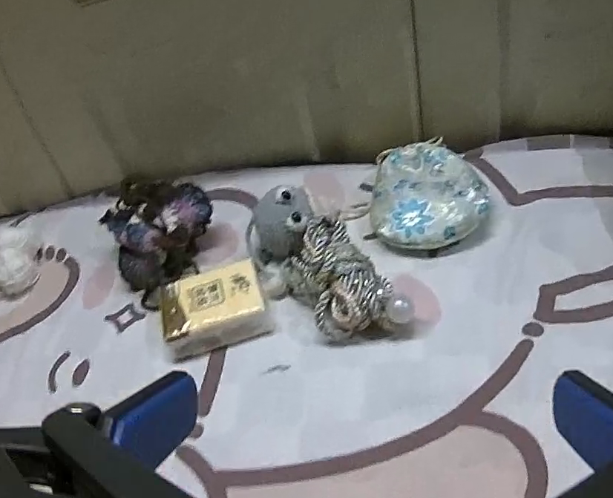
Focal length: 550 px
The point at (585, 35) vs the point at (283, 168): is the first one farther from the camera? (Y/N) N
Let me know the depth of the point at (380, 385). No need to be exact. 325 mm
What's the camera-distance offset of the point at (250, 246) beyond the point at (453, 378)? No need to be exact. 99 mm
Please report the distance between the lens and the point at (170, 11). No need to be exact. 376 mm
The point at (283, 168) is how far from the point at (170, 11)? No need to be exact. 164 mm
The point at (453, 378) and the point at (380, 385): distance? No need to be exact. 44 mm
